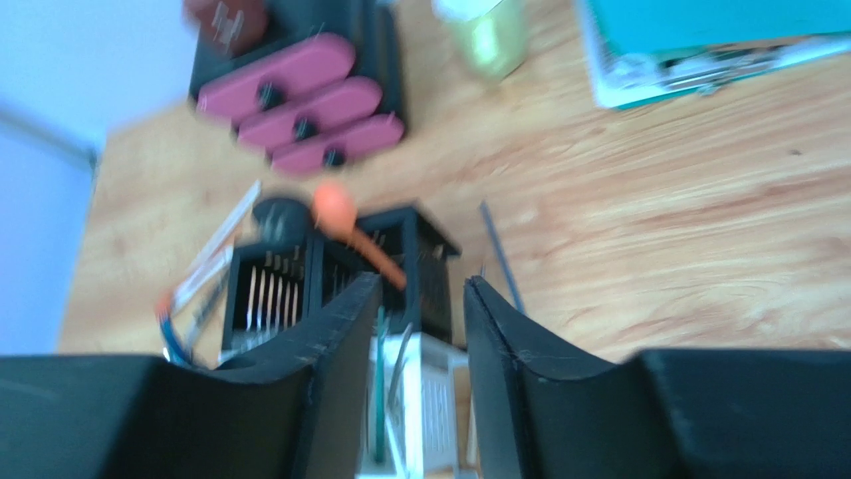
Q1. Is the tool tip left of the orange spoon? Return a boolean.
A1. False

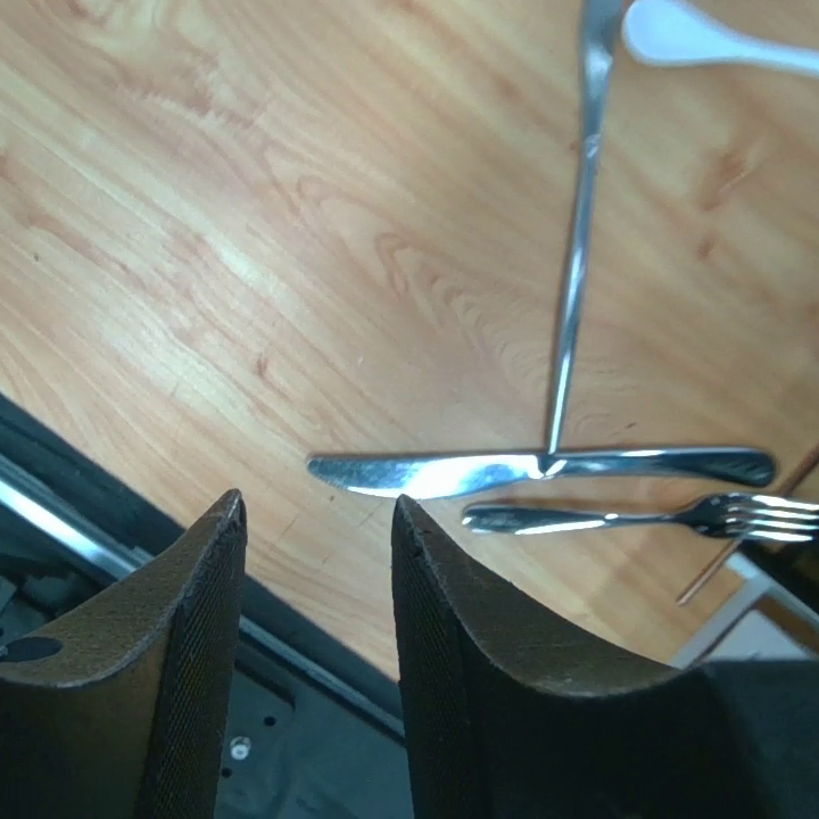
Q2. Is the tool tip left of the silver metal utensil near 728,515? Return a boolean.
A2. True

